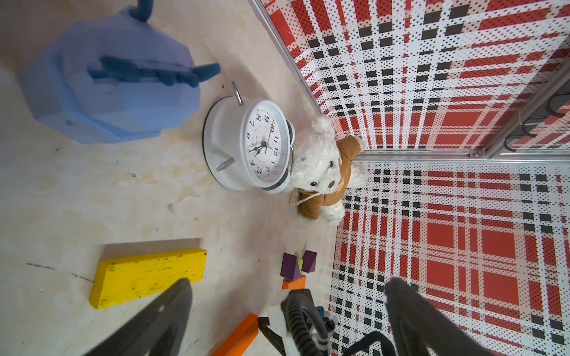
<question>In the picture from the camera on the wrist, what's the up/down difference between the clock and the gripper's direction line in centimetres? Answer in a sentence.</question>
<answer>The vertical component of the clock's offset from the gripper axis, in the wrist image, is 2.5 centimeters up.</answer>
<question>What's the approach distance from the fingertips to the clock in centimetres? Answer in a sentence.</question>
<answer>The gripper's remaining advance to be level with the clock is 16.1 centimeters.</answer>
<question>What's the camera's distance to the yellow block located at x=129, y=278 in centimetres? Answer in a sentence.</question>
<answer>The distance between the camera and the yellow block located at x=129, y=278 comes out to 15.6 centimeters.</answer>
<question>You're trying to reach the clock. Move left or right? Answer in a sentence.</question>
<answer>In this image, the clock sits on the gripper's left.</answer>
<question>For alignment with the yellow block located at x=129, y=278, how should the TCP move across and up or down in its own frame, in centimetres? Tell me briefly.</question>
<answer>Go 12.3 centimeters to the left and 5.0 centimeters down.</answer>
